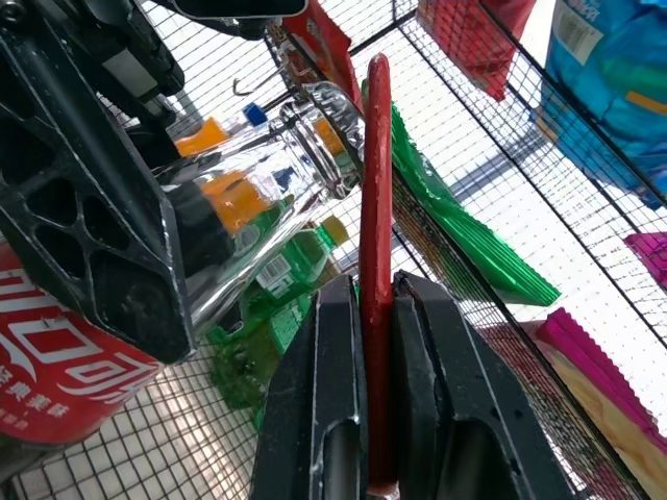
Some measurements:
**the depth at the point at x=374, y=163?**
8.7 cm

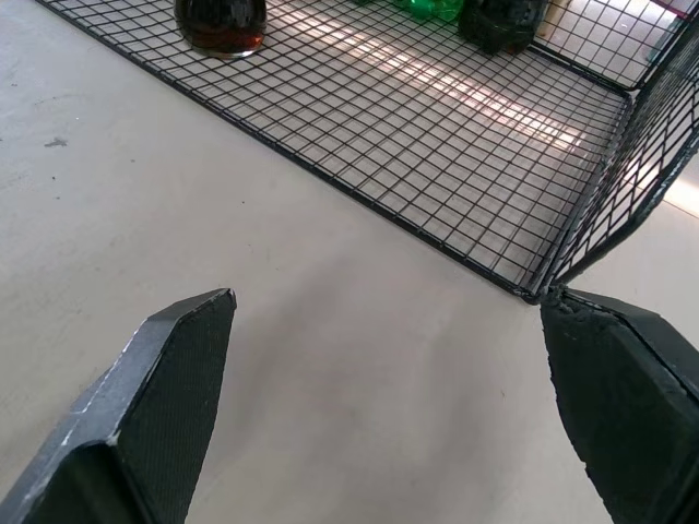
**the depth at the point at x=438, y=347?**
15.4 cm

